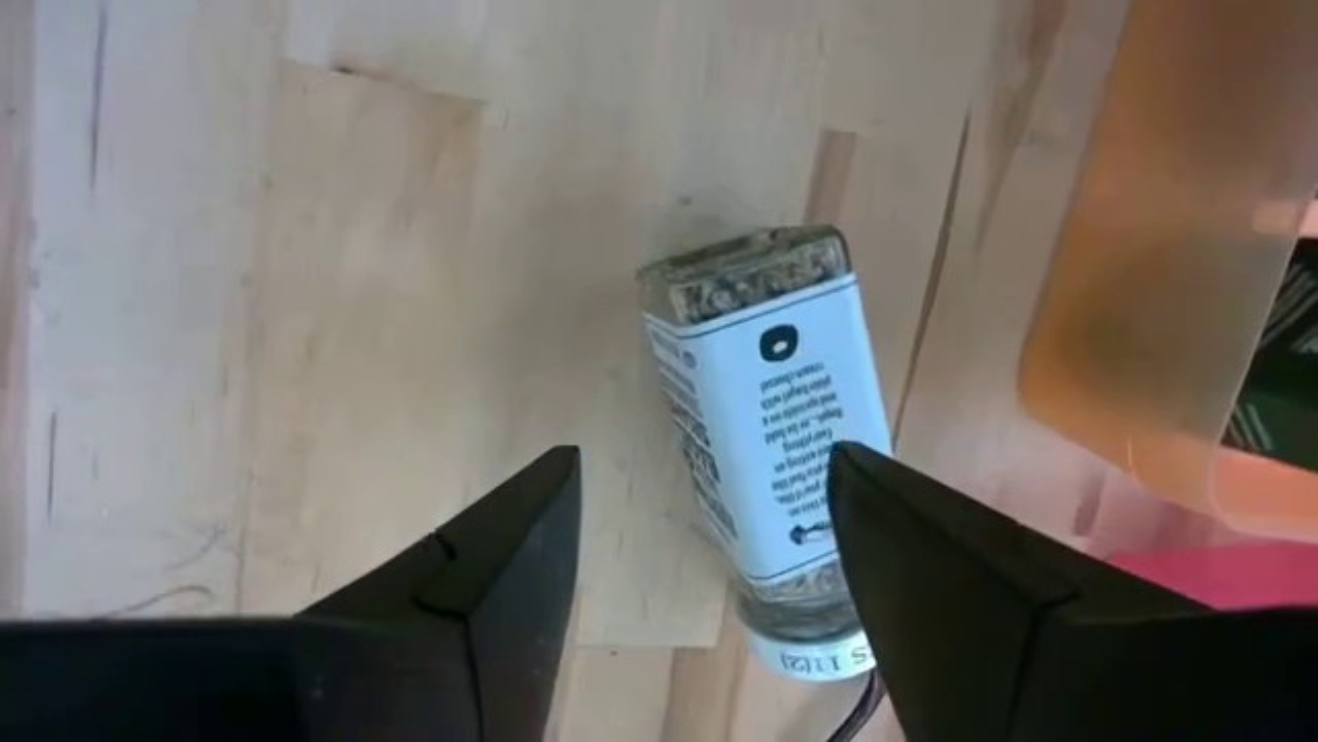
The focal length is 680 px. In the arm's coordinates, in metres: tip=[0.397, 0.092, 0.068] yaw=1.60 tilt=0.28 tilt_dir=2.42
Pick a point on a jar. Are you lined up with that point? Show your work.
Jar: at (767, 464)
Where the gripper would land: (642, 389)
Error right in the image ≈ 0.021 m
Error up in the image ≈ -0.010 m
Image right, in the arm's axes = (cos(yaw), sin(yaw)) = (cos(1.60), sin(1.60)) = (-0.029, 1.000)
Image up, in the arm's axes = (-sin(yaw), cos(yaw)) = (-1.000, -0.029)
Move = error right × image right + error up × image up = 0.021 × (-0.029, 1.000) + (-0.010) × (-1.000, -0.029) = (0.009, 0.021) m
Target = tip + move = (0.397, 0.092) + (0.009, 0.021) = (0.406, 0.113) m
Length of the move = √(0.009² + 0.021²) = 0.023 m
Lined up (within 0.02 m)? 0.023 ≥ 0.02, so no
